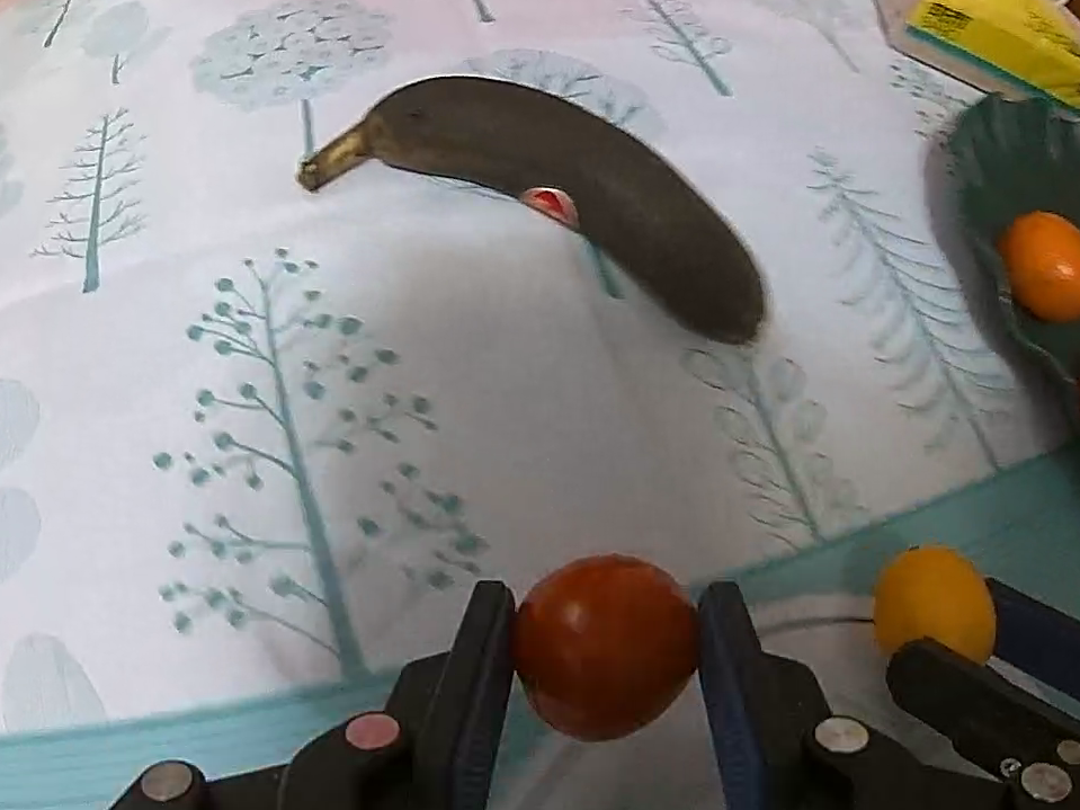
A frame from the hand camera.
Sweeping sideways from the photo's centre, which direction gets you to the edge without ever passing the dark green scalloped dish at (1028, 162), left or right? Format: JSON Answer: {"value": "left"}
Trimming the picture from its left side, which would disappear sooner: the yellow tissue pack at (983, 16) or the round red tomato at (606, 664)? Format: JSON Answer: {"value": "the round red tomato"}
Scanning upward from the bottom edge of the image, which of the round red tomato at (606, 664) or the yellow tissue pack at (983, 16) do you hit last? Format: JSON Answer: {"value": "the yellow tissue pack"}
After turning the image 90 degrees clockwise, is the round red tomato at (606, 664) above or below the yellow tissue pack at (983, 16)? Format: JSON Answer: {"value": "above"}
